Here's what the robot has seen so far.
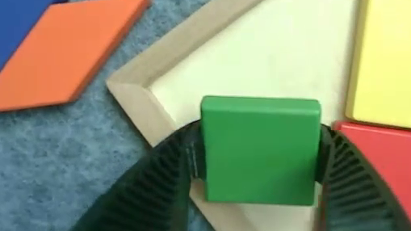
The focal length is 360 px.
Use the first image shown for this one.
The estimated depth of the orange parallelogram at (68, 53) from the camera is 128 mm.
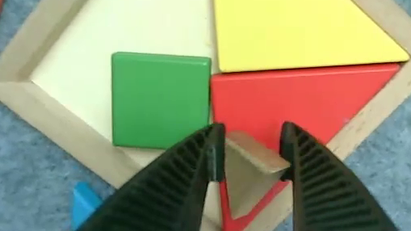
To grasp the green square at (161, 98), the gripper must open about 35 mm.
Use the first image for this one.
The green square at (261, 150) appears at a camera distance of 113 mm.
